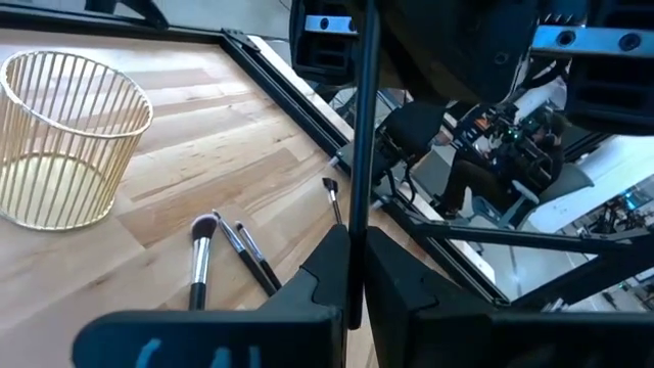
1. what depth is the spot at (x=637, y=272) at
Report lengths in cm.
46.9 centimetres.
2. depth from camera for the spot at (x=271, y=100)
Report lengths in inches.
23.3 inches.
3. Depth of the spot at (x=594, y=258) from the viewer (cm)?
49.8 centimetres.
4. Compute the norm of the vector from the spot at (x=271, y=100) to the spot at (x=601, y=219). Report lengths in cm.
423.4 centimetres.
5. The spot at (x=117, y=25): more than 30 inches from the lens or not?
No.
